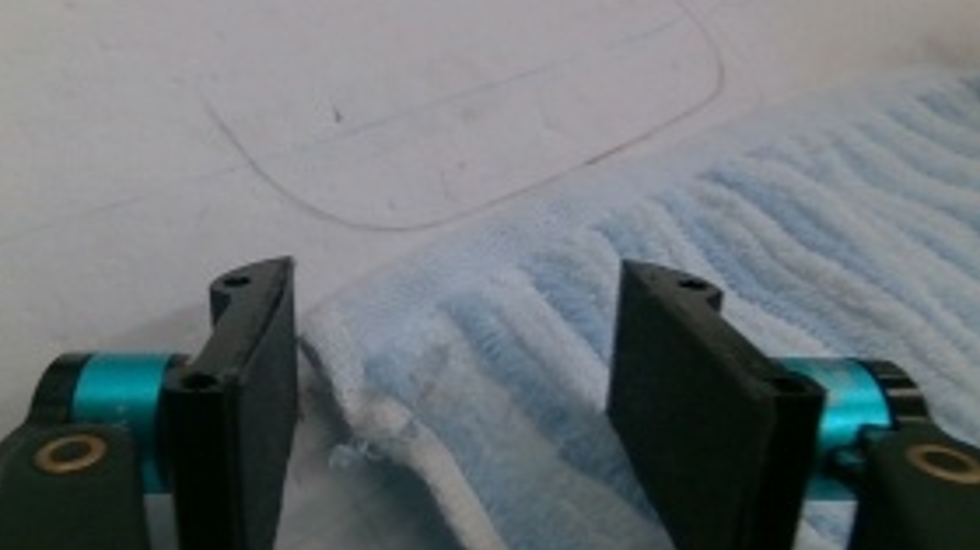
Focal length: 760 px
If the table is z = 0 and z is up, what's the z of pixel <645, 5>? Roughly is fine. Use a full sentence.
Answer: Measured up from the table, pixel <645, 5> is at 0.00m.
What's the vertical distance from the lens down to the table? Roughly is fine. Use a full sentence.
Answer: The camera is 0.10m above the table.
